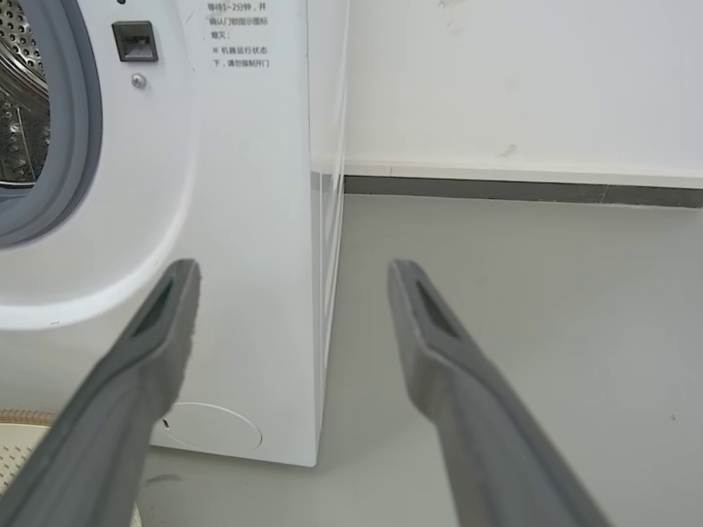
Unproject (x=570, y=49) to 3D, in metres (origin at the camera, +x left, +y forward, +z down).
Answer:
(-0.353, 0.803, -0.348)

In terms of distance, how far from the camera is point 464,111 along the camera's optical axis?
885 millimetres

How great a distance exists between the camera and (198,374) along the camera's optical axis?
17.18 inches

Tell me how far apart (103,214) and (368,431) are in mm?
424

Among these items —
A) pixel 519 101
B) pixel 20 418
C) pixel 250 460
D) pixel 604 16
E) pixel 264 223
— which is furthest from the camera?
pixel 519 101

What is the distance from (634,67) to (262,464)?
2.737 feet

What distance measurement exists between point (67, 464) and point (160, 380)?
0.022 meters

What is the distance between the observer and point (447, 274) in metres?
0.836

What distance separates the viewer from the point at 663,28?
775mm

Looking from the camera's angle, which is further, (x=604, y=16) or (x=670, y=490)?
(x=604, y=16)

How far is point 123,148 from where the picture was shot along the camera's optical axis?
301 mm

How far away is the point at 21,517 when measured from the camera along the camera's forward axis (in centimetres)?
5.3

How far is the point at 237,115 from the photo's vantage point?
261 millimetres

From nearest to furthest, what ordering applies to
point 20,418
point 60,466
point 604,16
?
1. point 60,466
2. point 20,418
3. point 604,16

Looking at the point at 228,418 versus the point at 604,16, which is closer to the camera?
the point at 228,418

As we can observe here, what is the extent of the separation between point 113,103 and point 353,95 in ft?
2.131

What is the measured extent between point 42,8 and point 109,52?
0.135ft

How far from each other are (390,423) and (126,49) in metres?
0.523

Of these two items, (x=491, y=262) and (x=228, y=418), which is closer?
(x=228, y=418)

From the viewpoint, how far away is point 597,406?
2.158 ft

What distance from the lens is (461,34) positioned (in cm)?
79.7

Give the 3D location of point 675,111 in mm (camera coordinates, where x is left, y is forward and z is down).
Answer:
(-547, 860, -260)

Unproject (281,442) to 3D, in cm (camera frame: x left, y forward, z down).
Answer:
(7.7, 51.4, 19.2)
